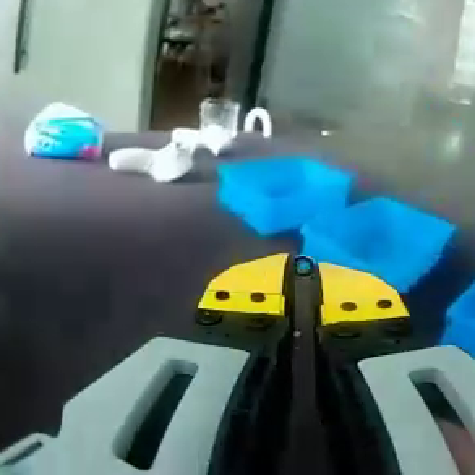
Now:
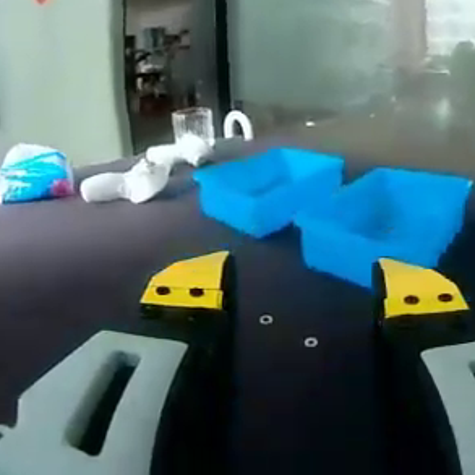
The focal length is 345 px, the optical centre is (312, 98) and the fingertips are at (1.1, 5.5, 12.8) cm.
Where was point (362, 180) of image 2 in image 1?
[363, 204]
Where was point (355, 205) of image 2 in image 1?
[353, 224]
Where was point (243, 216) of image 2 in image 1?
[255, 213]
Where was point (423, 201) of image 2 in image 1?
[410, 235]
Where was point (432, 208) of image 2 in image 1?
[416, 242]
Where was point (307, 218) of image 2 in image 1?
[311, 227]
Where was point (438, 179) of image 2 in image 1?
[427, 218]
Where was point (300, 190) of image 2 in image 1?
[310, 200]
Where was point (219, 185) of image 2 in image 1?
[240, 181]
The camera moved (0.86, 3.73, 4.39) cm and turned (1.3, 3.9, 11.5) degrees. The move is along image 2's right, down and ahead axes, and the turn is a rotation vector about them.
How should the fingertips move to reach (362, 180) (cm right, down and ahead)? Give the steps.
In image 1: (363, 204)
Lens distortion: too large to triangulate
Depth: about 37.2 cm
Right of the camera: about 5.5 cm
Down from the camera: about 9.2 cm
From the fingertips = (right, down, depth) - fingertips = (5.5, 9.2, 37.2) - (1.1, 5.5, 12.8) = (4.4, 3.7, 24.4) cm
Would the fingertips close on that exact spot? no
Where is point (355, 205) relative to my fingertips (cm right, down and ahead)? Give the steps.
In image 1: (353, 224)
Lens distortion: too large to triangulate
Depth: about 34.8 cm
Right of the camera: about 4.6 cm
Down from the camera: about 11.2 cm
From the fingertips = (right, down, depth) - fingertips = (4.6, 11.2, 34.8) - (1.1, 5.5, 12.8) = (3.5, 5.7, 22.0) cm
Would the fingertips close on that exact spot? no
